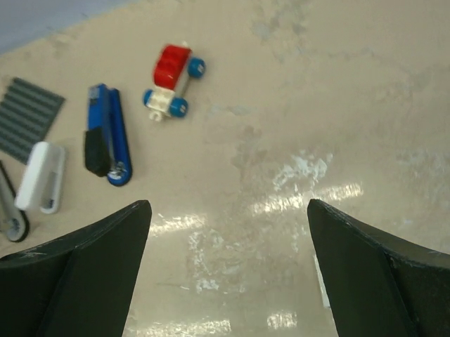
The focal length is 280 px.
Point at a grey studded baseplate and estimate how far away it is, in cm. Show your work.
Position in the image: (30, 108)
Opposite edges: (5, 151), (39, 87)
Size in pixels = sqrt((39 - 5)^2 + (151 - 87)^2) = 72 px
True size ≈ 12.4 cm
Depth = focal length * true size / size in pixels = 280 * 12.4 / 72 = 48.2 cm
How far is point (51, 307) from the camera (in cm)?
6.8
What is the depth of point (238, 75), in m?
0.388
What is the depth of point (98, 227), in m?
0.101
